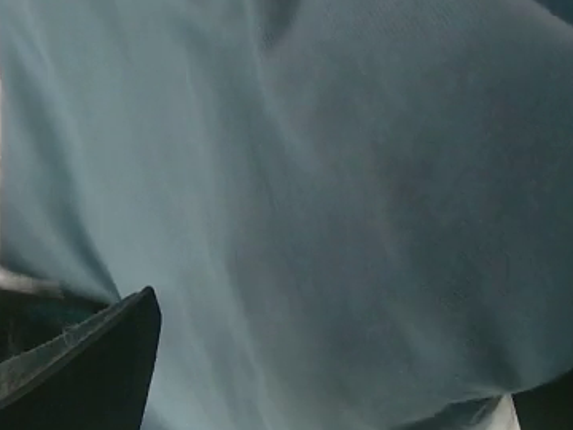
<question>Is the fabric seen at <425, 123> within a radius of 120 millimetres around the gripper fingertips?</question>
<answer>yes</answer>
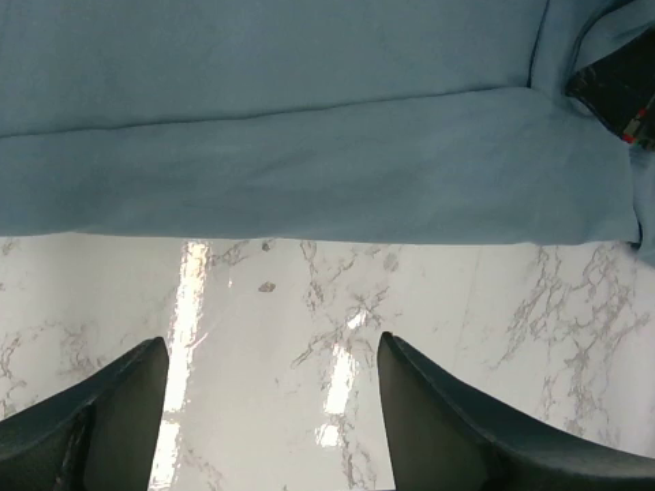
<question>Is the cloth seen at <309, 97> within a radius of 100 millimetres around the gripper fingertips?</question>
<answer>no</answer>
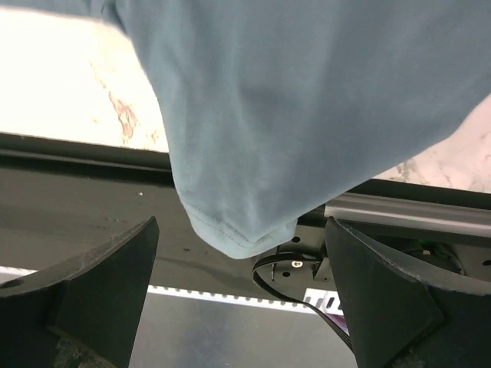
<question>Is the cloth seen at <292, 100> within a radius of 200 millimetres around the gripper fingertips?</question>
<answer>yes</answer>
